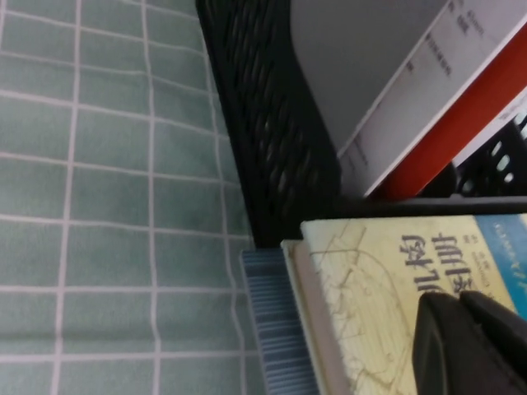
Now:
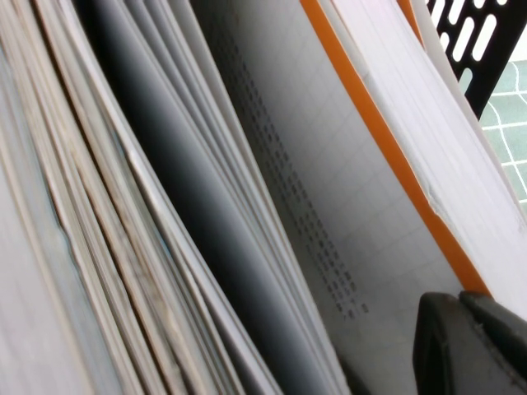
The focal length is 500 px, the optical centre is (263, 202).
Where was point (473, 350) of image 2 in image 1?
on the gripper
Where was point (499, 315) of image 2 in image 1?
on the gripper
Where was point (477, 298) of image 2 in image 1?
on the gripper
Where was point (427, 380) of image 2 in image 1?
on the gripper
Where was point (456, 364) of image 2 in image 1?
on the gripper
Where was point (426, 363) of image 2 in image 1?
on the gripper
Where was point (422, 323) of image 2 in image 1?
on the gripper
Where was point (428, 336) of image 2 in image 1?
on the gripper
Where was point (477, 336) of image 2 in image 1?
on the gripper
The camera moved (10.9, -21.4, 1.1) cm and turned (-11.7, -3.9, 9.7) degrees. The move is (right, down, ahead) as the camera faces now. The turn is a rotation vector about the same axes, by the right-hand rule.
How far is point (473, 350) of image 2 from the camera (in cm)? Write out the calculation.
Same point in image 1: it moves with the camera, so can't triangulate
Estimated depth ≈ 8.6 cm
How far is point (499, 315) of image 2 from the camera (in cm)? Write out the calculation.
Same point in image 1: it moves with the camera, so can't triangulate
Estimated depth ≈ 10.0 cm
